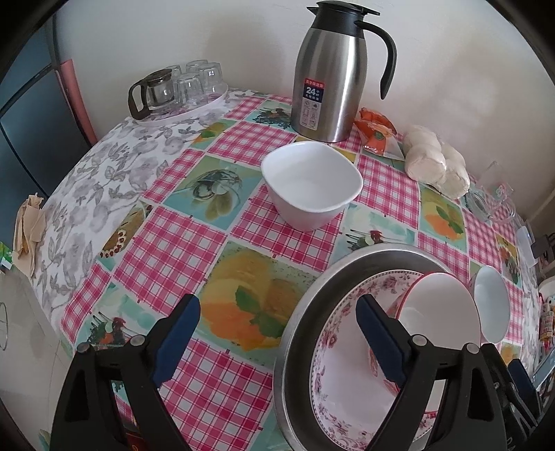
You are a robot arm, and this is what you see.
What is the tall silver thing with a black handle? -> A thermal carafe
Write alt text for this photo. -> Black gripper fingers reach over a table with a fruit-patterned checked tablecloth, white bowls and a steel thermal carafe.
Give an estimate of the distance between pixel (120,95) and the point at (310,184). Report lengths in cm. Answer in a sentence. -> Between pixel (120,95) and the point at (310,184), the distance is 102.5 centimeters.
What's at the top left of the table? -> It's a glass coffee pot with a black handle, next to some clear glasses.
Between pixel (113,295) and pixel (145,246), how far is it (cm)? Answer in a sentence. -> The distance separating pixel (145,246) and pixel (113,295) is roughly 8.2 centimeters.
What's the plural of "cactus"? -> Cacti or cactuses
Tell me if pixel (145,246) is farther away than the point at (310,184). Reply YES or NO. -> NO
